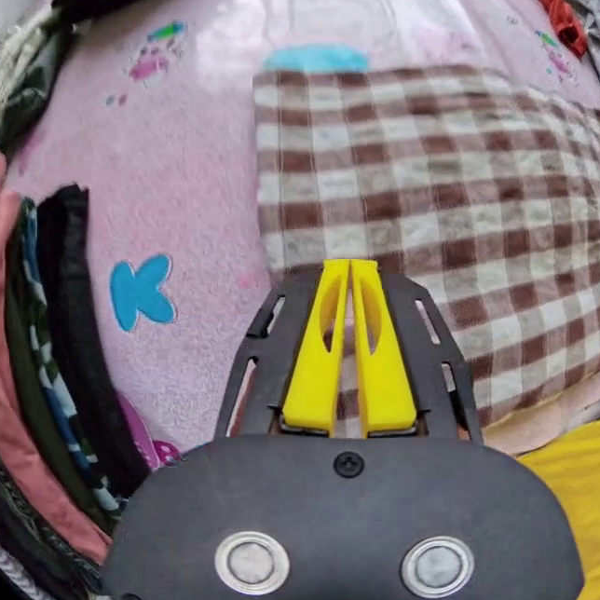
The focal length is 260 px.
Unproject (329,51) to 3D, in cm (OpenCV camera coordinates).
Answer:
(2.7, -33.2, 25.2)

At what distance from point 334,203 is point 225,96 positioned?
21.5 cm

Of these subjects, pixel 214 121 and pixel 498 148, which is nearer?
pixel 498 148

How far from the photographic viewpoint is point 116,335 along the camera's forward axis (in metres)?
0.301

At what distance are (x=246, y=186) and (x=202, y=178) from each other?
57 mm

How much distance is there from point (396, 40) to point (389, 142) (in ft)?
0.687

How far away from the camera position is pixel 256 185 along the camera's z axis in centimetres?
27.5

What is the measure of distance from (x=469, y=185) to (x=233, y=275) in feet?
0.901

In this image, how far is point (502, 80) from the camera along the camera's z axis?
0.649 ft

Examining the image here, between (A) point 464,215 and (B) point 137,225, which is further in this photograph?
(B) point 137,225

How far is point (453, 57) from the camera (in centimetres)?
23.2

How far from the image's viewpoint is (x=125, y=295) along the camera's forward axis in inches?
11.67

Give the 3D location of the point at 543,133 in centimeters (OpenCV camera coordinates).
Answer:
(30.9, -20.8, 19.4)

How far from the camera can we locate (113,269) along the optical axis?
11.66 inches

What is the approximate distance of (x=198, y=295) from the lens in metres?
0.289

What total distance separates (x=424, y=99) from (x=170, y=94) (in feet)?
1.120

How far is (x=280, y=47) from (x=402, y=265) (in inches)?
13.48

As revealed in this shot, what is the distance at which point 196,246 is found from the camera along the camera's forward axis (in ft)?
0.935

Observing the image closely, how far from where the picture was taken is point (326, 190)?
0.787 ft

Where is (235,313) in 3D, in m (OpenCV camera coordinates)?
(-0.071, 0.015, 0.287)
